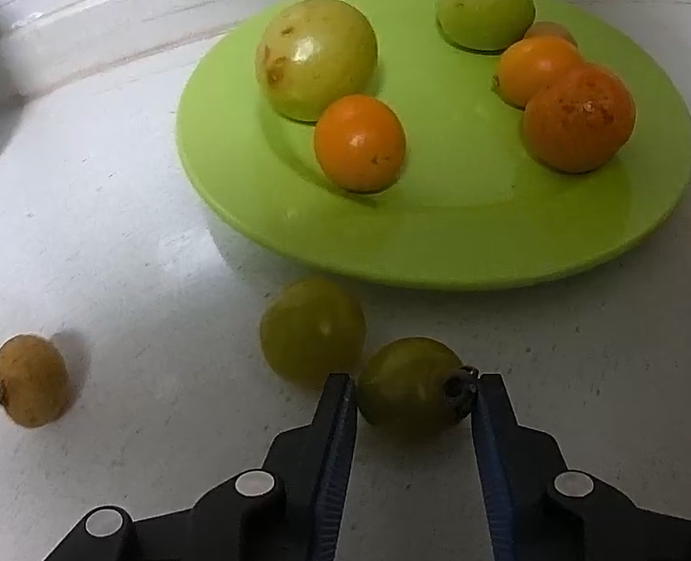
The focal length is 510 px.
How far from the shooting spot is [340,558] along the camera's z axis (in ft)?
0.381

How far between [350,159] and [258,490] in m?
0.115

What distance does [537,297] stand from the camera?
155 millimetres

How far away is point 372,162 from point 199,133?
0.242 ft

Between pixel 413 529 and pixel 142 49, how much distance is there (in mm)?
291

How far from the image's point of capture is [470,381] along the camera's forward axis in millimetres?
111

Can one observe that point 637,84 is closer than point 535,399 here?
No

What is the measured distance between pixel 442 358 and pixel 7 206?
0.217m

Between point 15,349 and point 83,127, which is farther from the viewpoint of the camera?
point 83,127

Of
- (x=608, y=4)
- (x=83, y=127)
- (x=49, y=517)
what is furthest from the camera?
(x=608, y=4)

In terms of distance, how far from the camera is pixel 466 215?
0.163 metres

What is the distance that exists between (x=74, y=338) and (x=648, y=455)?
0.189 m

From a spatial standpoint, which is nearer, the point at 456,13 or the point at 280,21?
the point at 280,21

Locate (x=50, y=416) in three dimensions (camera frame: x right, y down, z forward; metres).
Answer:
(-0.094, 0.043, 0.138)

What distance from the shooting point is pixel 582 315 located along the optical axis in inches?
5.88

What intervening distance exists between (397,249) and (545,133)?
6.9 cm

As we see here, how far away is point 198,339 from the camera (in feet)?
0.520

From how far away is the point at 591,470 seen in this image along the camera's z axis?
121 millimetres

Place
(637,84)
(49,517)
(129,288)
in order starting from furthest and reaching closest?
(637,84) → (129,288) → (49,517)

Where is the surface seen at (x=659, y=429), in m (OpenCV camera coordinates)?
(0.091, 0.045, 0.124)

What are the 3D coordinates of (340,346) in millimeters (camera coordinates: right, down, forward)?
(-1, 17, 131)

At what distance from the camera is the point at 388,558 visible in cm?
11.5

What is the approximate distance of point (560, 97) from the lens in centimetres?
15.5
